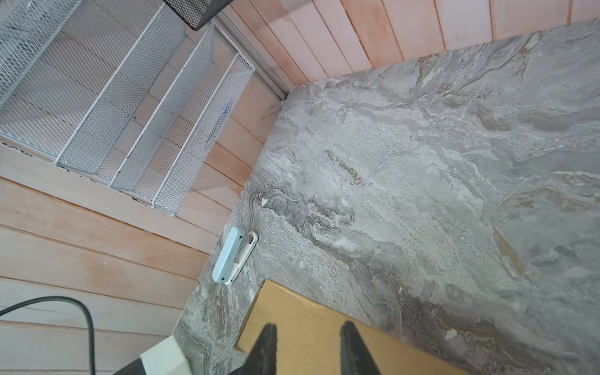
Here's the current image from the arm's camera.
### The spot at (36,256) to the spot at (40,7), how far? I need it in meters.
Just about 0.375m.

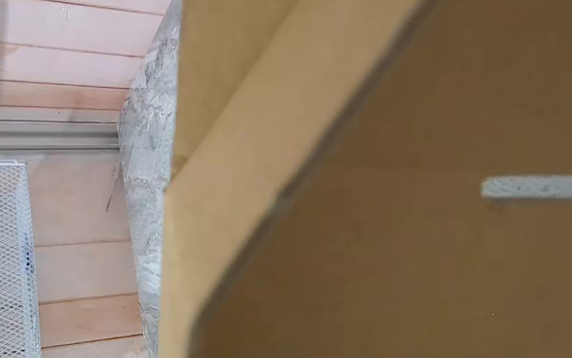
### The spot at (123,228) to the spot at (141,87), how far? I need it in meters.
Just about 0.208m.

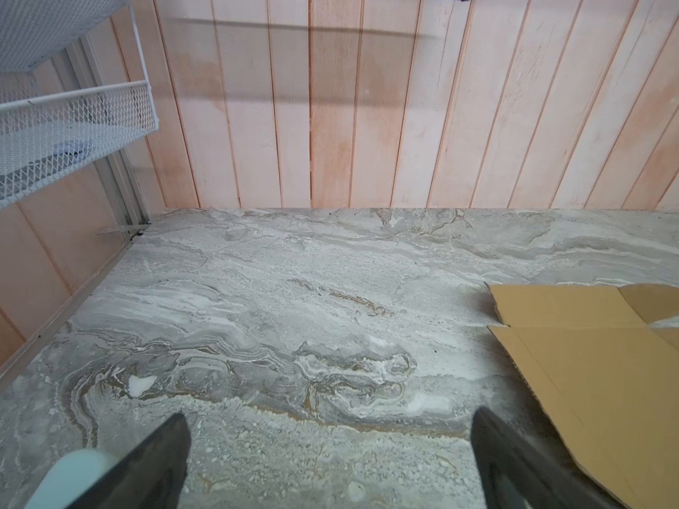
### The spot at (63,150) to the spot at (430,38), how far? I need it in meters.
Just about 0.421m.

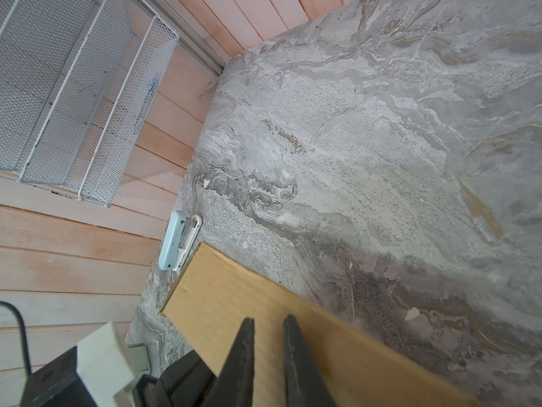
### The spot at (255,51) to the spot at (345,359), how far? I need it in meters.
Just about 0.570m.

